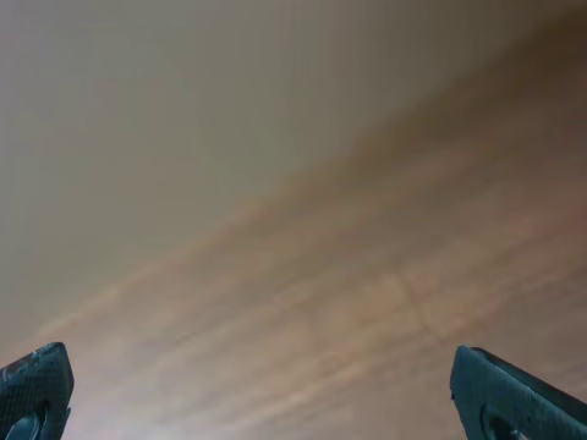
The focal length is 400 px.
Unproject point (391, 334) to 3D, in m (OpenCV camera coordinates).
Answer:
(0.096, 0.112, 0.394)

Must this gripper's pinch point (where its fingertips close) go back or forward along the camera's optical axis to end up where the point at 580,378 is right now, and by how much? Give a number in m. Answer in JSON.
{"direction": "forward", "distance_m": 0.207}

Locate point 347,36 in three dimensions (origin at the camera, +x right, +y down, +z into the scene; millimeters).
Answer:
(77, -262, 568)

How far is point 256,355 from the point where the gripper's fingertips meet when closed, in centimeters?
37.9

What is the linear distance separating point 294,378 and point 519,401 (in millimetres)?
362

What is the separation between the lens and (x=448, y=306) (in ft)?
1.274

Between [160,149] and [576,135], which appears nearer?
[576,135]

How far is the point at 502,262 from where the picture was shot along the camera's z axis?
1.295ft

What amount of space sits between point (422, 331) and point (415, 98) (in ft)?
1.347

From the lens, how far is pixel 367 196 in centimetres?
55.5

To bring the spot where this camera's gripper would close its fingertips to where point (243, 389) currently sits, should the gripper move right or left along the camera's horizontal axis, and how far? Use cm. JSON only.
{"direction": "left", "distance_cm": 4.8}

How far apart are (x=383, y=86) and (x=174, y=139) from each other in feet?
1.096

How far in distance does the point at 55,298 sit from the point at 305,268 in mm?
501

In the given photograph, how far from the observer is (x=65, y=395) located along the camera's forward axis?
9.0cm

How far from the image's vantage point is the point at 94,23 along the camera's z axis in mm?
481

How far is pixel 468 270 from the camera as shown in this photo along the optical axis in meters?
0.405

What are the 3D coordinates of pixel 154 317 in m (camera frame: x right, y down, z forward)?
(-0.212, 0.148, 0.592)

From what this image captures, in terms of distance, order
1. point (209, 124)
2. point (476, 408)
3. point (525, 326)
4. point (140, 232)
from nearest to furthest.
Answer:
point (476, 408), point (525, 326), point (209, 124), point (140, 232)

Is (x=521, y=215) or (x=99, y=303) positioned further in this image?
(x=99, y=303)

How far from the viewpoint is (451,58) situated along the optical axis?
625 millimetres

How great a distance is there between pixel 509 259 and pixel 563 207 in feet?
0.260

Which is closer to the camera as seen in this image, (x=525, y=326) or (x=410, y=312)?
(x=525, y=326)

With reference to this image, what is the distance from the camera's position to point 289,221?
1.964 ft

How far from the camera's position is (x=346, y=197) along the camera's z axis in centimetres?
57.7

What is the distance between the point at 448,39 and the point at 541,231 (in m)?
0.352

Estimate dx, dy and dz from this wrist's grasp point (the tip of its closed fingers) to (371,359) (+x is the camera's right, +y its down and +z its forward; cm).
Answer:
(8.0, 10.0, 29.1)

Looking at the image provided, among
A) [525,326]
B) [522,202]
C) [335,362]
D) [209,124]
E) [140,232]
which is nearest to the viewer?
[525,326]
